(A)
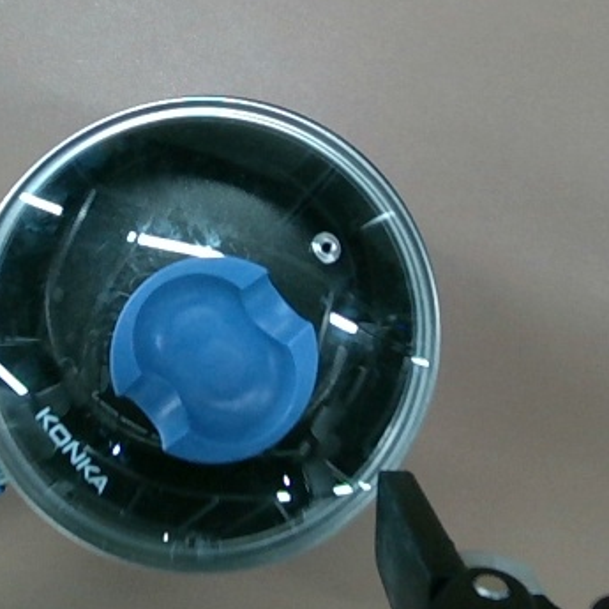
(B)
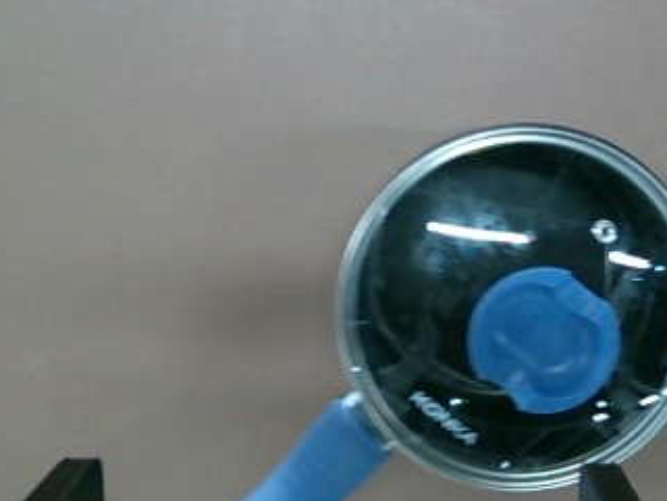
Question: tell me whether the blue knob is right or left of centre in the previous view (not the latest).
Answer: left

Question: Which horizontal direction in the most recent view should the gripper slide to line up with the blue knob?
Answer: right

